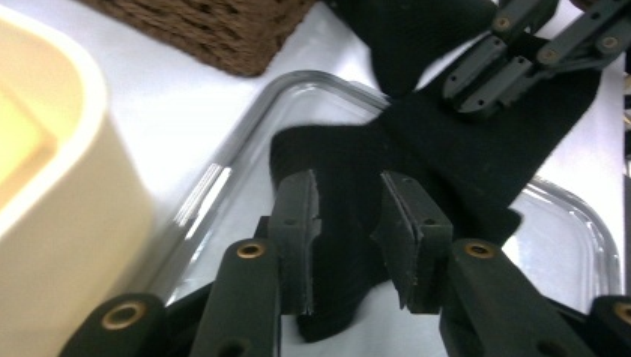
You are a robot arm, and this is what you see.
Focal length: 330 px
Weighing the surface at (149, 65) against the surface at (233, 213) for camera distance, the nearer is the surface at (233, 213).
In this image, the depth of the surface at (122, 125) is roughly 0.15 meters.
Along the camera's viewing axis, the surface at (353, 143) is 0.17 meters out.
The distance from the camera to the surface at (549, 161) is 0.19 meters.
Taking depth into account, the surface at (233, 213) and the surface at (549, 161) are 0.18 meters apart.
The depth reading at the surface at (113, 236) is 0.10 meters.
